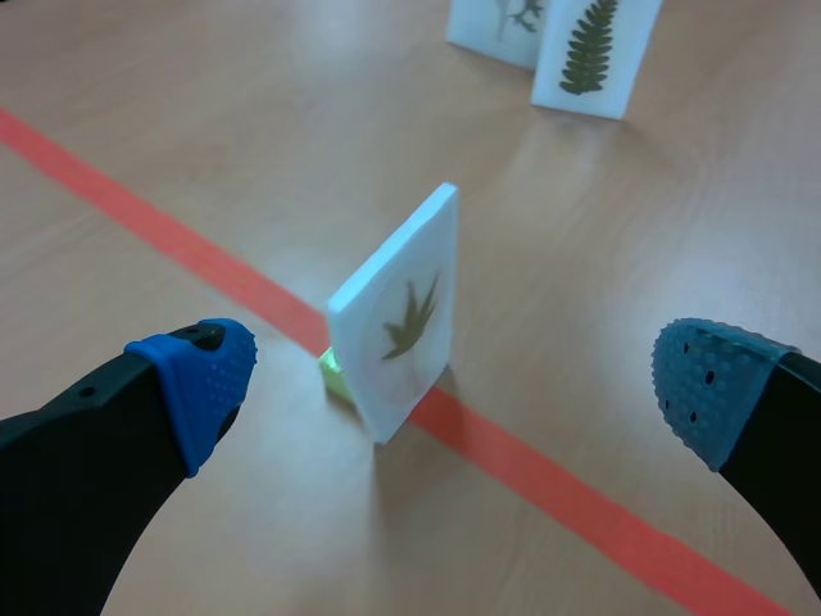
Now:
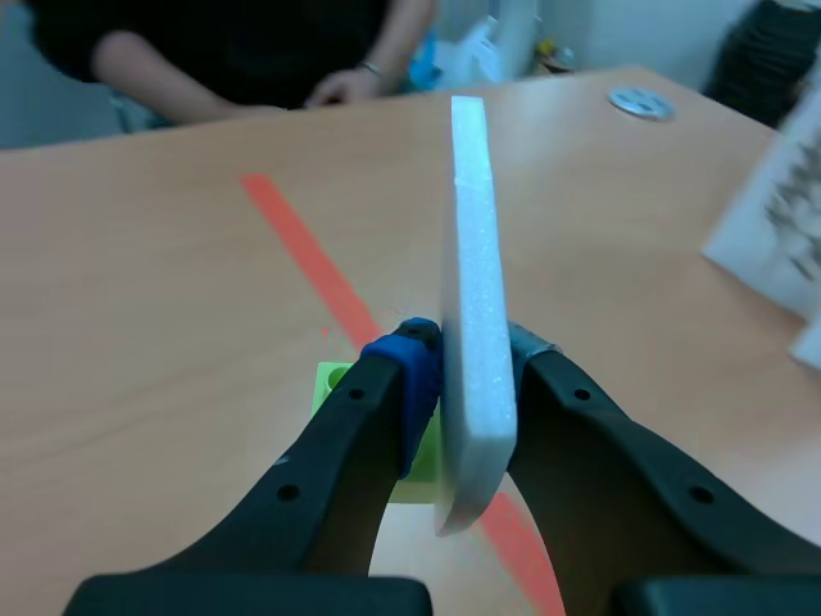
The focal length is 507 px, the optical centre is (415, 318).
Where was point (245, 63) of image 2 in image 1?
out of view
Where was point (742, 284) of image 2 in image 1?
[486, 58]
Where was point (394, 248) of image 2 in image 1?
[135, 114]
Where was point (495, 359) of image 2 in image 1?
moved
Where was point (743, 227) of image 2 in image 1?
[468, 1]
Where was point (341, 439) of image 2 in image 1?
on the gripper
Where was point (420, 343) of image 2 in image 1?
on the gripper
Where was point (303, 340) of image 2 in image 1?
[53, 220]
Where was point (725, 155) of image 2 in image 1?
out of view
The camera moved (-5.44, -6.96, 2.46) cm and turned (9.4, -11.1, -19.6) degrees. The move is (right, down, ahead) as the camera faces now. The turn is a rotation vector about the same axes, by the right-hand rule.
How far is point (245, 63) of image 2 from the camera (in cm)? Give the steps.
In image 1: out of view, so can't triangulate
Estimated depth ≈ 61.8 cm
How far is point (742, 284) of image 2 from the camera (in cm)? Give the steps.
In image 1: (486, 58)
Lens distortion: small
With the camera's turn undone = (486, 58) rotated by (-9.4, 11.1, 19.6) degrees = (652, 196)
Parallax in x = 652 − 742 = -90 px
Pixels from centre = 652 − 415 = 237 px
Depth = (focal length × move right − pixels from centre × move ahead) / parallax = (507 × (-5.44) − 237 × 2.46) / (-90) = (-2758.08 − 583.02) / (-90) = -3341.1 / (-90) = 37.1 cm
